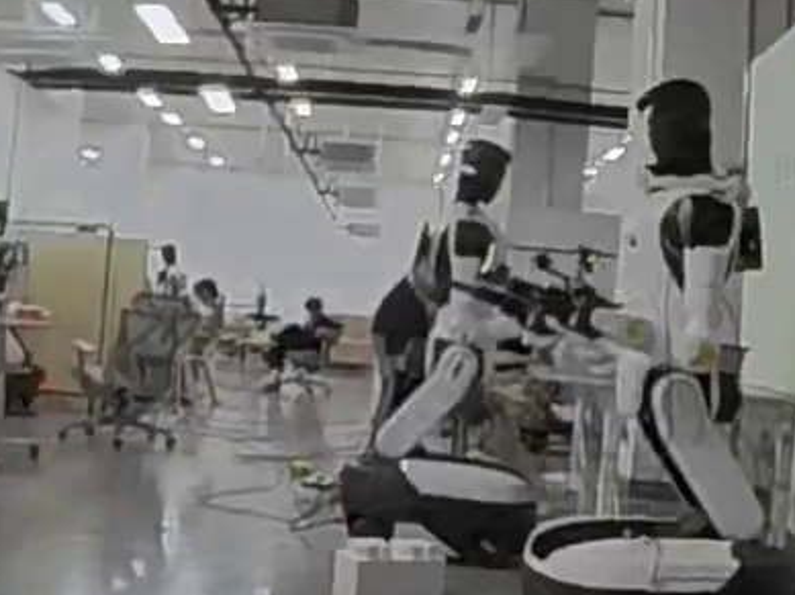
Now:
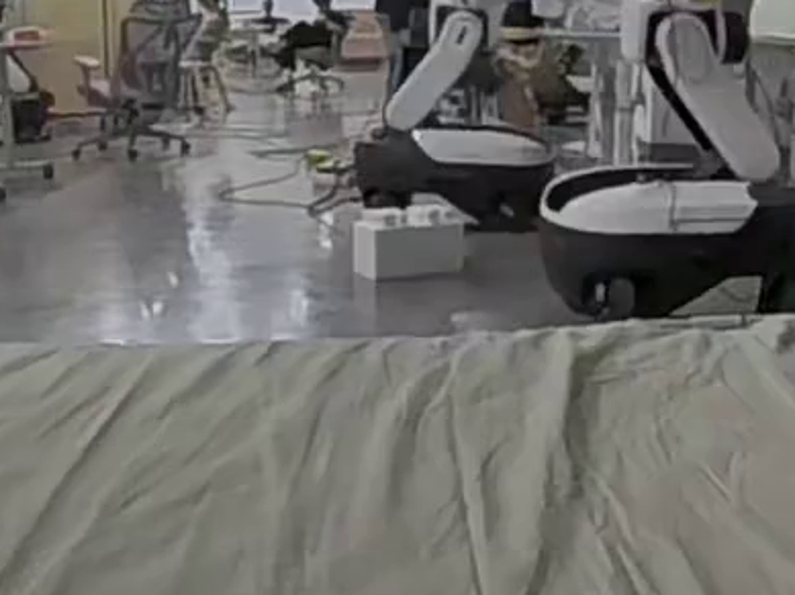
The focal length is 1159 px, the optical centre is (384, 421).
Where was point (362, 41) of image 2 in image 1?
[351, 349]
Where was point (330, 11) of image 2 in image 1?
[321, 316]
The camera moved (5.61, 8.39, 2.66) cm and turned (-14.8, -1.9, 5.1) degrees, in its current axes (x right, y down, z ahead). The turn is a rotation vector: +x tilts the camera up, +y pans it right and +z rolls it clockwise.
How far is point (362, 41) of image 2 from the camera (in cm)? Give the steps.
Match in image 1: (351, 349)
Lens distortion: too large to triangulate
Depth ≈ 678.0 cm
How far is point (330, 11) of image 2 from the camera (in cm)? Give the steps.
Match in image 1: (321, 316)
Lens distortion: too large to triangulate
Depth ≈ 665.3 cm
